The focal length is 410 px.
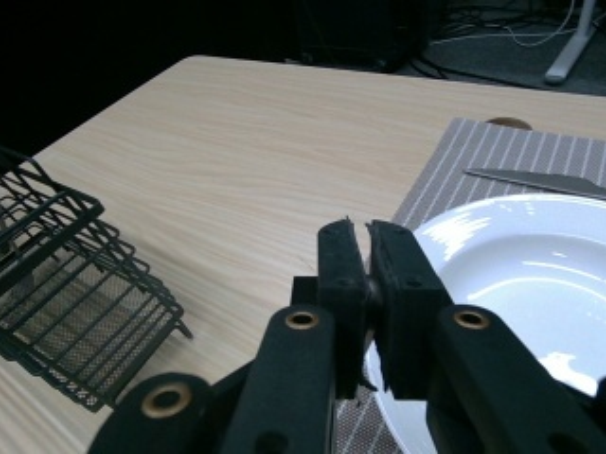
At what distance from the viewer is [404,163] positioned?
391 mm

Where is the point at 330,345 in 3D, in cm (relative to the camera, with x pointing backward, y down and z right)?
(-6.4, 1.9, 0.4)

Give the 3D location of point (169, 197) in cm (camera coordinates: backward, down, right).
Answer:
(-43.7, -3.1, -13.9)

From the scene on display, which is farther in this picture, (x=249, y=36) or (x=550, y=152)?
(x=249, y=36)

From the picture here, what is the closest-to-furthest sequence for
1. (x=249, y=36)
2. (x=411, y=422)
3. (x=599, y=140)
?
(x=411, y=422) → (x=599, y=140) → (x=249, y=36)

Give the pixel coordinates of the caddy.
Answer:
[29, 284]

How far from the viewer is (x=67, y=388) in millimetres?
247

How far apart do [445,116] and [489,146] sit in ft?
0.233

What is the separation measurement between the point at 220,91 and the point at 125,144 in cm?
14.9

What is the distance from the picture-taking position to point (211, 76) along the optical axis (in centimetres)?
63.9

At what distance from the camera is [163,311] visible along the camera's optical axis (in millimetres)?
312

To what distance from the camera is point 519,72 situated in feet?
5.234

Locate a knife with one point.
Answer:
(588, 190)

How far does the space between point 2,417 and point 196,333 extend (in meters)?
0.140

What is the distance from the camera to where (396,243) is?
0.311 ft

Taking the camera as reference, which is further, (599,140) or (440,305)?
(599,140)

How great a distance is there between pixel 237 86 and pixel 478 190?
387mm

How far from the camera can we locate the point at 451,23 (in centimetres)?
203.4

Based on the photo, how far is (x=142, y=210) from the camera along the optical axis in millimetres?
429
